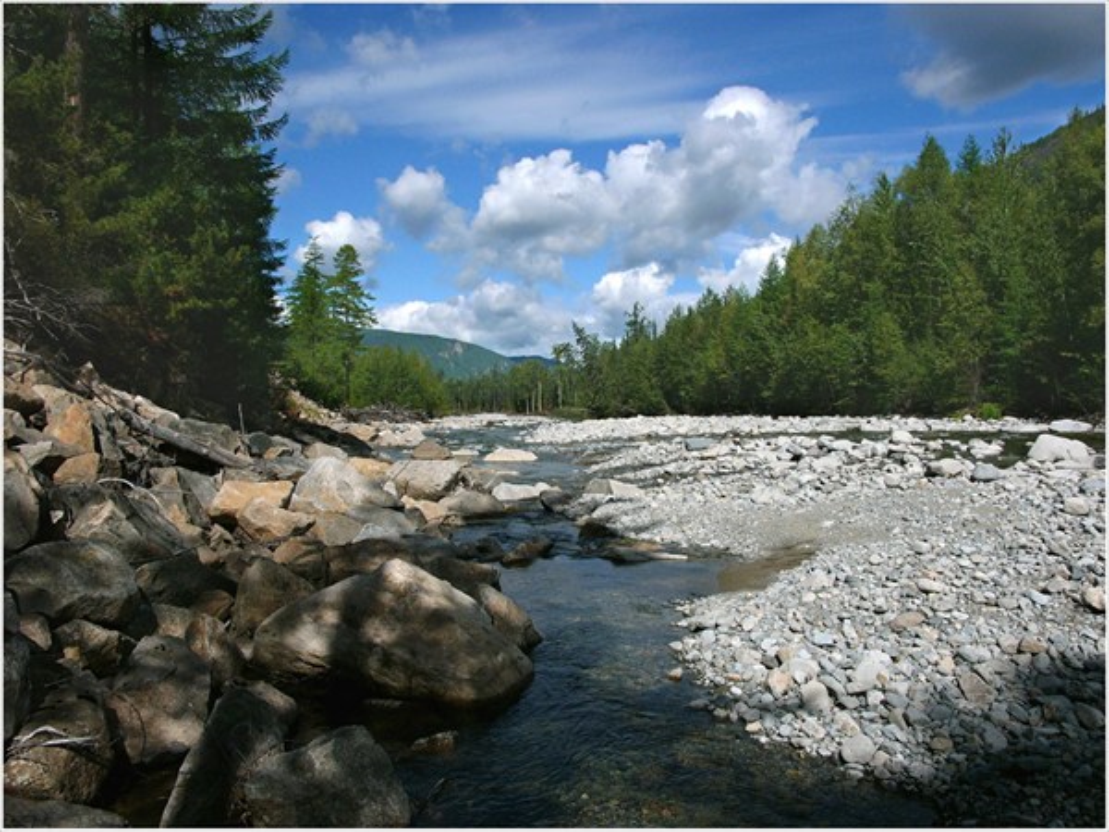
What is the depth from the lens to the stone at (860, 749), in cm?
553.5
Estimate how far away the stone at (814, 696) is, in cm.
624.4
